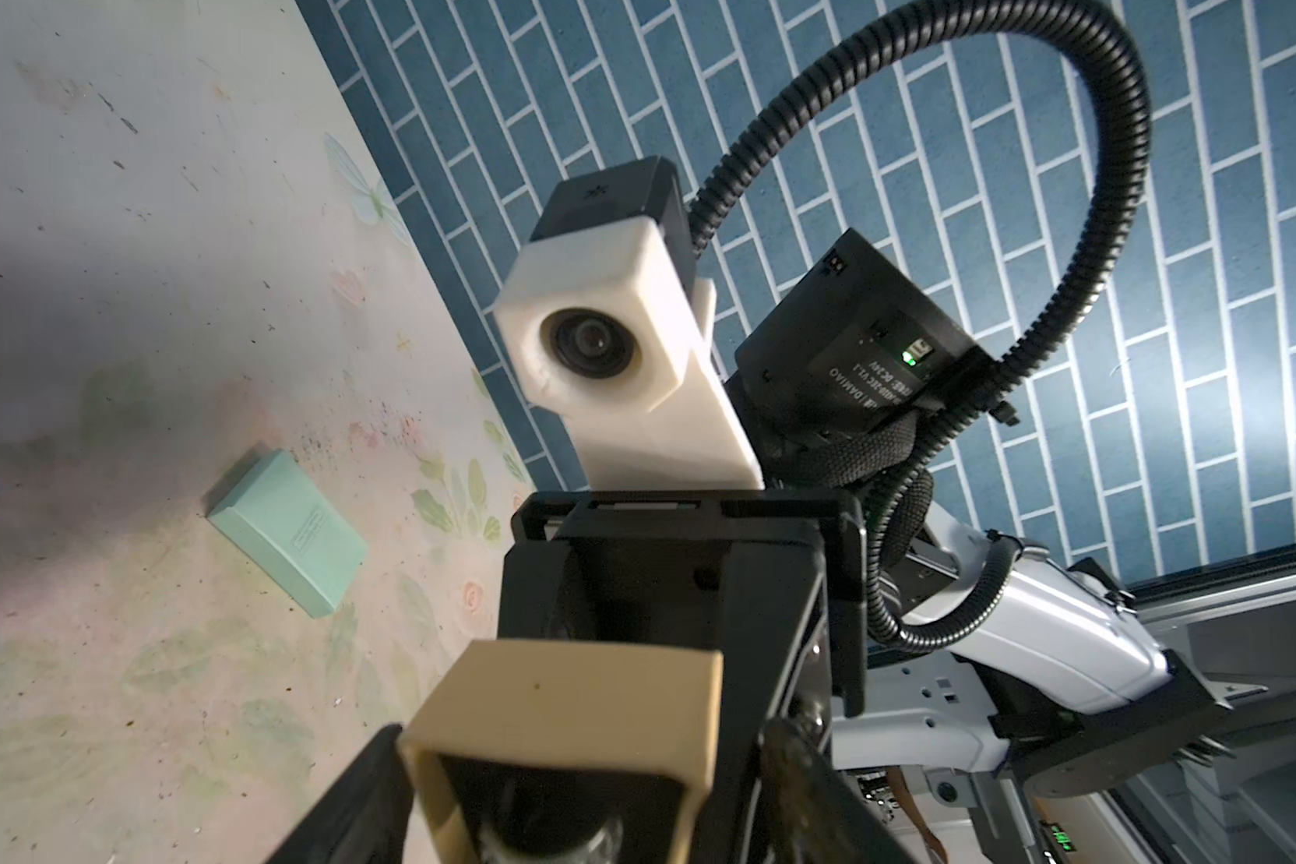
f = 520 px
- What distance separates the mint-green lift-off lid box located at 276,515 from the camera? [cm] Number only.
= 28.3
